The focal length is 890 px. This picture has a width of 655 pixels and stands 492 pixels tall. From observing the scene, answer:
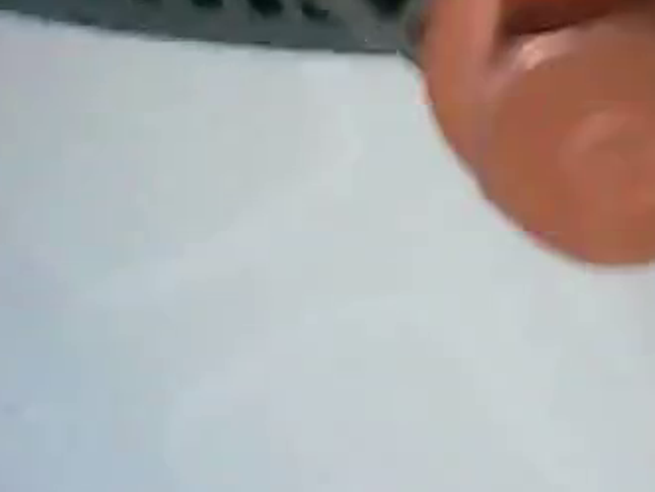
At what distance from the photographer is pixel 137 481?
23.9 cm

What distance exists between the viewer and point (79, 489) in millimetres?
238

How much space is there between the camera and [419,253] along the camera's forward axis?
0.272 metres

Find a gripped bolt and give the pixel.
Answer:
(626, 58)

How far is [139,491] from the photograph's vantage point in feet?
0.782

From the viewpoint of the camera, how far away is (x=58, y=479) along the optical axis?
0.239 metres
